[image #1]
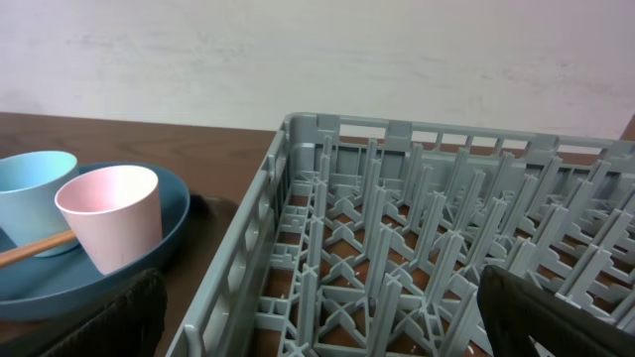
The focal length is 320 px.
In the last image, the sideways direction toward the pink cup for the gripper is left.
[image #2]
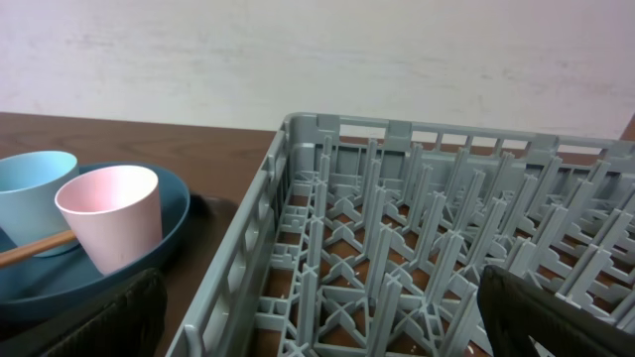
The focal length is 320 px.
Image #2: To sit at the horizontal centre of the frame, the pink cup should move right.
